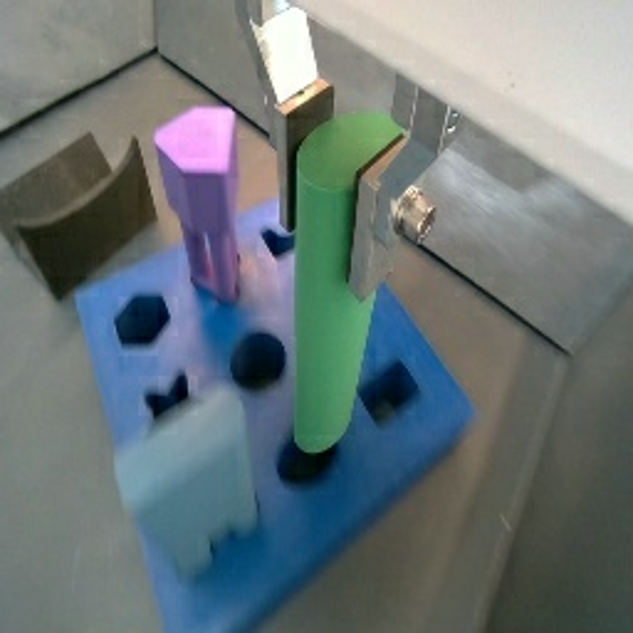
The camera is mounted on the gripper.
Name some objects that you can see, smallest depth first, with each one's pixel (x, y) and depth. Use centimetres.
1. light blue block: [186, 483]; 15.8 cm
2. purple peg: [196, 152]; 24.3 cm
3. dark gray curved block: [70, 213]; 34.5 cm
4. blue board with holes: [157, 339]; 35.0 cm

